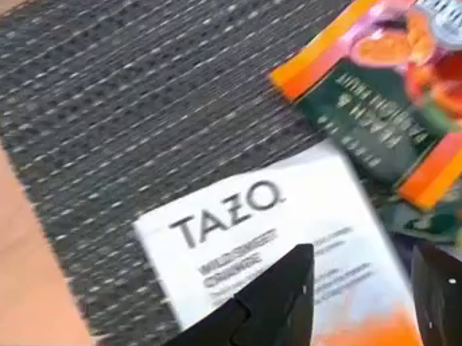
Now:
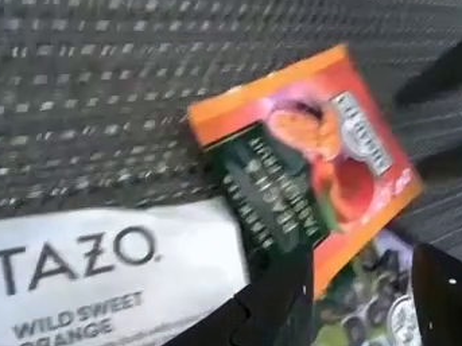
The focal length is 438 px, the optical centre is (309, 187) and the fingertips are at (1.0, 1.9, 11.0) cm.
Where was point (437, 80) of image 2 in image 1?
out of view
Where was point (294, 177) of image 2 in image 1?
[388, 94]
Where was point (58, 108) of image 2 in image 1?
[191, 116]
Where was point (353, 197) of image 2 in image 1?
out of view
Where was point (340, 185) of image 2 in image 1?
[443, 83]
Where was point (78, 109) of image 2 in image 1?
[204, 111]
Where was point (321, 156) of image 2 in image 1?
[413, 63]
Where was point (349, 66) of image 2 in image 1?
out of view
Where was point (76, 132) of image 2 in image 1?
[207, 128]
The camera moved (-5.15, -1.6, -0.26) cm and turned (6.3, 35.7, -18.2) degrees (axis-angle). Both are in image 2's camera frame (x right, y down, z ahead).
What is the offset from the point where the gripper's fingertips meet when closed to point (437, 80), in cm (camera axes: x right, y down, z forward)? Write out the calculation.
In image 1: out of view, so can't triangulate
Depth by eye ≈ 14.9 cm
Right of the camera = (x - centre x) · depth / focal length = (437 - 309) · 14.9 / 438 = 4.4 cm
Down from the camera = (y - centre y) · depth / focal length = (80 - 187) · 14.9 / 438 = -3.6 cm
Offset = (right, down, depth) - fingertips = (4.4, -3.6, 14.9) - (1.0, 1.9, 11.0) = (3.4, -5.5, 3.9) cm
Is that point where the fingertips would close? no
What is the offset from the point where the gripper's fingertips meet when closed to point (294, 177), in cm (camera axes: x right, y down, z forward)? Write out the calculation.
In image 1: (388, 94)
Lens distortion: small
Without the rotation = (388, 94) rotated by (-6.3, -35.7, 18.2) degrees = (126, 124)
Shift in x = 126 - 294 = -168 px
Pixels from centre = 126 - 309 = -183 px
Depth = (focal length · move right - pixels from centre · move ahead) / shift = (438 · (-5.15) - (-183) · (-0.26)) / (-168) = (-2255.7 - 47.58) / (-168) = -2303.28 / (-168) = 13.7 cm
Right of the camera = (x - centre x) · depth / focal length = (294 - 309) · 13.7 / 438 = -0.5 cm
Down from the camera = (y - centre y) · depth / focal length = (177 - 187) · 13.7 / 438 = -0.3 cm
Offset = (right, down, depth) - fingertips = (-0.5, -0.3, 13.7) - (1.0, 1.9, 11.0) = (-1.5, -2.2, 2.7) cm
Is that point where the fingertips would close? no
